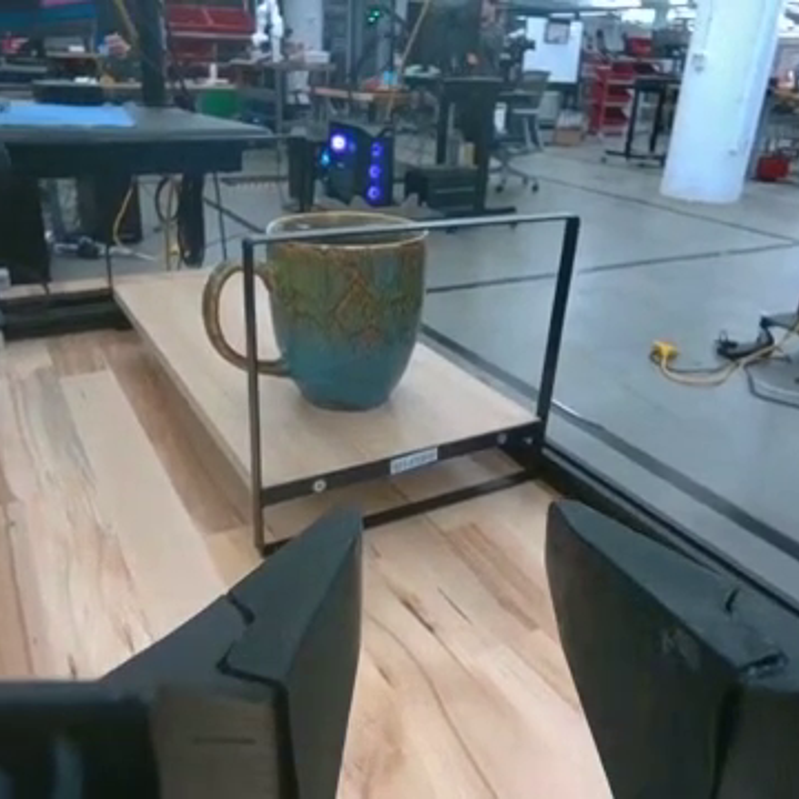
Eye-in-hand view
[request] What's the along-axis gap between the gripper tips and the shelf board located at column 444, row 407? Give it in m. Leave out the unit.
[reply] 0.368
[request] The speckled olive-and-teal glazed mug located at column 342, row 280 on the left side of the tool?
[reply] yes
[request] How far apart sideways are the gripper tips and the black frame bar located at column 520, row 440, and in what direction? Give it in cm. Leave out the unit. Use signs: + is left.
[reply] -8.0
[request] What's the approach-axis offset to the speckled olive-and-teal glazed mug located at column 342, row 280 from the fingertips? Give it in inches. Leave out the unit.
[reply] 12.7
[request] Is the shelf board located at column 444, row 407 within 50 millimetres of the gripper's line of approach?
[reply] no
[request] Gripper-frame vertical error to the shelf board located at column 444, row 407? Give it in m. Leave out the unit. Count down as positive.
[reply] 0.121
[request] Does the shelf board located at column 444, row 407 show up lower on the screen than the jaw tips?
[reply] no
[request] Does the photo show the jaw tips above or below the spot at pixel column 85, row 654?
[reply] above
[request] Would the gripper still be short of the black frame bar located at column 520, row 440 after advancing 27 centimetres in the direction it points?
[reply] yes
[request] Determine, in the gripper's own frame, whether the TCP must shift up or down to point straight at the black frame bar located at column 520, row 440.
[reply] down
